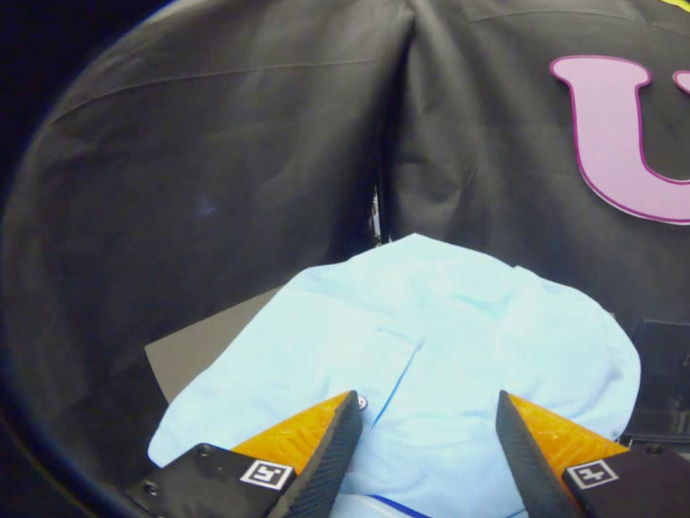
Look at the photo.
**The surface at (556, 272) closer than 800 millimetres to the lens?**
yes

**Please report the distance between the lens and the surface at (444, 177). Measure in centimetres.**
Estimated at 42.9 centimetres.

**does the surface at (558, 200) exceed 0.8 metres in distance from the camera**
no

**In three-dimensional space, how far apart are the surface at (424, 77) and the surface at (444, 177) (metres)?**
Roughly 0.203 metres in a straight line.

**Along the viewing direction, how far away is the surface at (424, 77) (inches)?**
I'd say 15.0 inches.

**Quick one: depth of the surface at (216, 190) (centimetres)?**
37.5 centimetres from the camera.

